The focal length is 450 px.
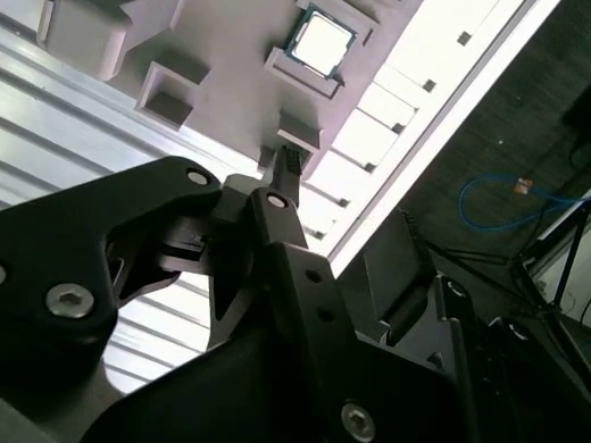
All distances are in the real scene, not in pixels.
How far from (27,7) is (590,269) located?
149.1 cm

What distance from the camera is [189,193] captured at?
10.3 centimetres

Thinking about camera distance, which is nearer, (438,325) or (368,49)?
(438,325)

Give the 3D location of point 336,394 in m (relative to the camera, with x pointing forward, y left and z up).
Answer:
(0.066, -0.006, -0.026)

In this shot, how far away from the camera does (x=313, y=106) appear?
1.135ft

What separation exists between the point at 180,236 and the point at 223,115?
263mm

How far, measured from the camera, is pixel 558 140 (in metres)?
1.261

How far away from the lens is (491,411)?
0.077m

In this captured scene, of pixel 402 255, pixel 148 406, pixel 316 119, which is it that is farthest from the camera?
pixel 316 119

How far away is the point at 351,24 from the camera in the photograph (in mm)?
306

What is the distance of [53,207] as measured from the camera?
0.081 meters

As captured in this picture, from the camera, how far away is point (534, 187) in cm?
134.6

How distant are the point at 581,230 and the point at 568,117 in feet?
1.042

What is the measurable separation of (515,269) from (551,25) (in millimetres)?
671

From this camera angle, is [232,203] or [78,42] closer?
[232,203]

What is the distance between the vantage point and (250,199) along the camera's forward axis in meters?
0.114

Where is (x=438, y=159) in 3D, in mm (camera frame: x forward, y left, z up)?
(1312, -419, 182)

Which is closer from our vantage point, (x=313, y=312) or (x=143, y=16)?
(x=313, y=312)

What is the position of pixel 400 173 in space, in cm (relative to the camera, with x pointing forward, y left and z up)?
(38.0, -8.9, 4.1)

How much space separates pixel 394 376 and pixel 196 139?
1.050ft

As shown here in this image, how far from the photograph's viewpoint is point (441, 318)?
0.107 meters

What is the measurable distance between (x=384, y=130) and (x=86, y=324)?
1.072ft

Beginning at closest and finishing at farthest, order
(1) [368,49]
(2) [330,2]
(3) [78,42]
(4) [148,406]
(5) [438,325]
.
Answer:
(4) [148,406], (5) [438,325], (3) [78,42], (2) [330,2], (1) [368,49]
